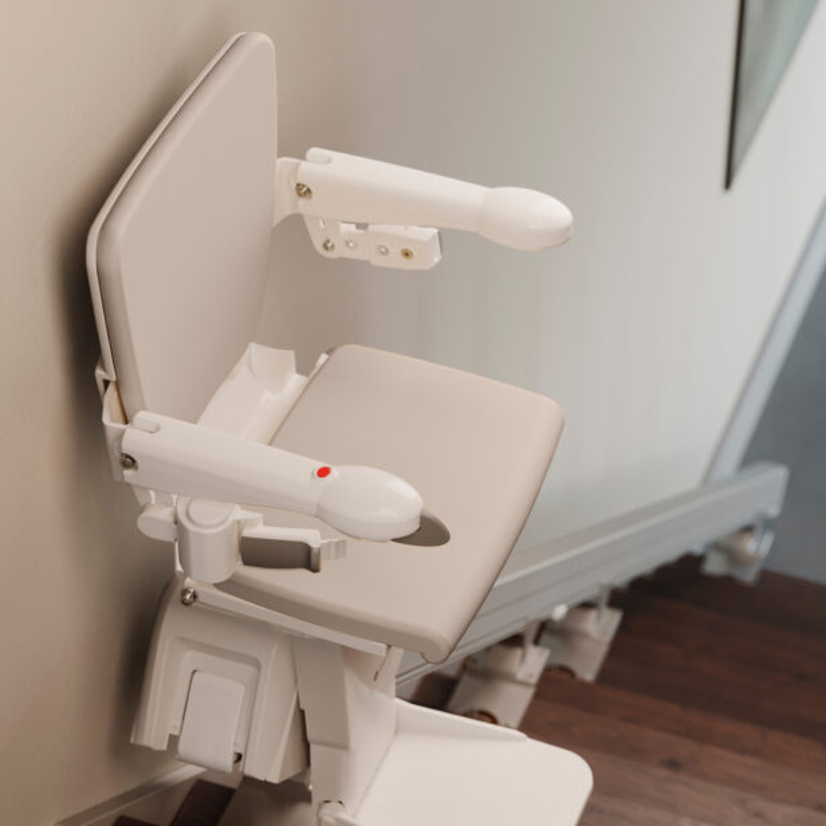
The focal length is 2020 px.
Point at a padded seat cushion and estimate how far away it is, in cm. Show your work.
Location: (451, 476)
Edges: (351, 632), (467, 374)
Size in the image = sqrt((467 - 351)^2 + (632 - 374)^2) = 283 px
Real size: about 37.8 cm
Depth = focal length * real size / size in the image = 2020 * 37.8 / 283 = 269.8 cm
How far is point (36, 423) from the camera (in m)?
2.453
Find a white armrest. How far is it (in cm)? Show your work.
Location: (266, 476)
Edges: (121, 444), (419, 514)
Size in the image = sqrt((419 - 121)^2 + (514 - 444)^2) = 306 px
Real size: about 35.3 cm
Depth = focal length * real size / size in the image = 2020 * 35.3 / 306 = 233.0 cm
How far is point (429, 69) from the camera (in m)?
3.230
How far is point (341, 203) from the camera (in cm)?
272.8
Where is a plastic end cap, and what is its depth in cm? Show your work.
Location: (524, 219)
Edges: (479, 212), (573, 228)
Size in the image = sqrt((573 - 479)^2 + (228 - 212)^2) = 95 px
Real size: about 12.5 cm
Depth = focal length * real size / size in the image = 2020 * 12.5 / 95 = 265.8 cm
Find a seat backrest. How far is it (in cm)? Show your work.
Location: (189, 238)
Edges: (130, 417), (246, 34)
Size in the image = sqrt((246 - 130)^2 + (417 - 34)^2) = 400 px
Real size: about 49.5 cm
Depth = focal length * real size / size in the image = 2020 * 49.5 / 400 = 250.0 cm
